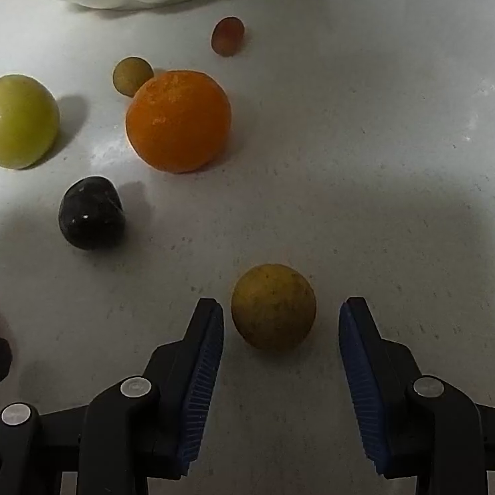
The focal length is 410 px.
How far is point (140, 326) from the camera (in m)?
0.137
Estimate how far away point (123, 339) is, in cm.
13.4
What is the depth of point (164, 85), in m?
0.162
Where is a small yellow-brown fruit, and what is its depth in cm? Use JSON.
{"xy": [273, 306], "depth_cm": 11.6}
